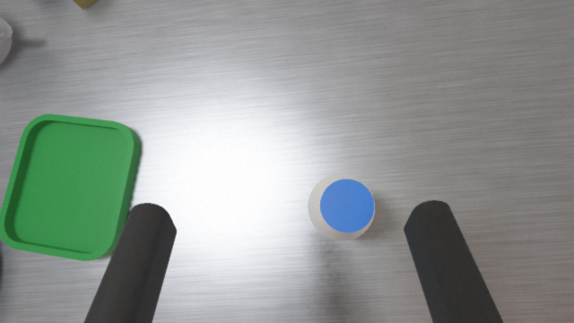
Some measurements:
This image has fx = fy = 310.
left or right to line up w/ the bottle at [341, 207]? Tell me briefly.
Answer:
Hmm, right.
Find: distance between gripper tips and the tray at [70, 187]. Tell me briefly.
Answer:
Around 325 millimetres, I'd say.
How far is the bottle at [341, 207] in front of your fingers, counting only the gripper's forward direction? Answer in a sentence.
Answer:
The bottle at [341, 207] is 35 millimetres ahead.
